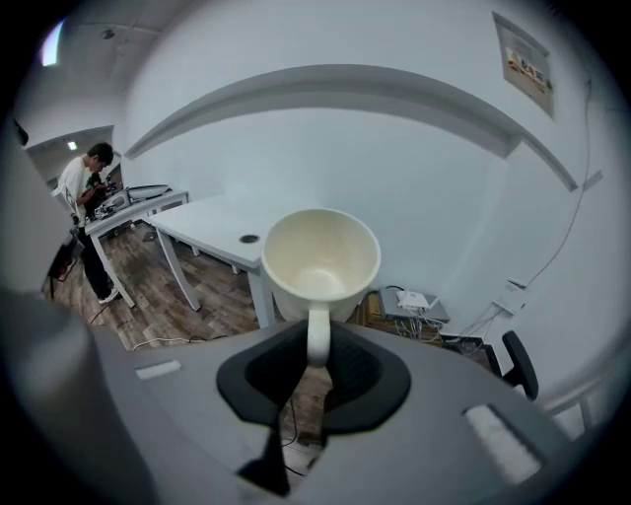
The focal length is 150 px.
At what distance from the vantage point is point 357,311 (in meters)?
1.01

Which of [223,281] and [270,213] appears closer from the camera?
[270,213]

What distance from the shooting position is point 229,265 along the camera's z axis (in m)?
1.38

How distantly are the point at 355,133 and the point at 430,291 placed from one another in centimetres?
103.6

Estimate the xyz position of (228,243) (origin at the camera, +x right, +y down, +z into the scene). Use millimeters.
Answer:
(-275, -17, 409)

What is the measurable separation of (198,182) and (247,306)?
3.743ft

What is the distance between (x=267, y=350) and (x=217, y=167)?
131.3cm

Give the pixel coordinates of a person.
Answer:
[85,187]

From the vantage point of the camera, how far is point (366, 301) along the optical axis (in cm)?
87.2

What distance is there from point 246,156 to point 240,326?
3.726ft

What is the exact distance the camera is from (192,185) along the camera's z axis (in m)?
1.06

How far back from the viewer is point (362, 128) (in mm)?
580

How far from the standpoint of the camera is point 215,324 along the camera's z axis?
84.0 centimetres

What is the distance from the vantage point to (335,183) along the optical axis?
74.4 centimetres

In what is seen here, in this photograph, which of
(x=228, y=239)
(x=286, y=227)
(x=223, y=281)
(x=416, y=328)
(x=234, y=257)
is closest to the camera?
(x=286, y=227)

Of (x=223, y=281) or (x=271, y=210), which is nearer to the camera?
(x=271, y=210)

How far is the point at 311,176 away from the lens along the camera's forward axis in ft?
2.50

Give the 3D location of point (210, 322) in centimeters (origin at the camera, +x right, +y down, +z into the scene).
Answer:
(-76.9, 51.9, 85.0)
